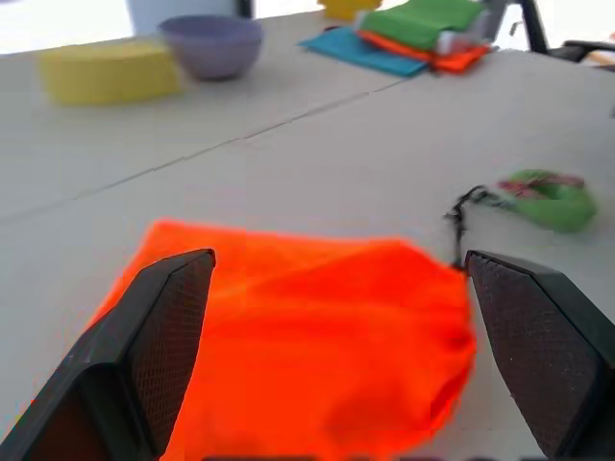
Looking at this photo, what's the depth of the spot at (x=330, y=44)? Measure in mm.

The spot at (x=330, y=44) sits about 596 millimeters away.

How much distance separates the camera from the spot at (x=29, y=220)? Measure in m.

I'd estimate 0.26 meters.

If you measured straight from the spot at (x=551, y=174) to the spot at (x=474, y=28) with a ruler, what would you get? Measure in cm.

The distance is about 43 centimeters.

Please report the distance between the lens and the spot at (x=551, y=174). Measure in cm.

About 32 centimeters.

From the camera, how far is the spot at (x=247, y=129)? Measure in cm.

37 centimeters, roughly.

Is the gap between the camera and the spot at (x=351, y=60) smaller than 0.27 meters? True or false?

false

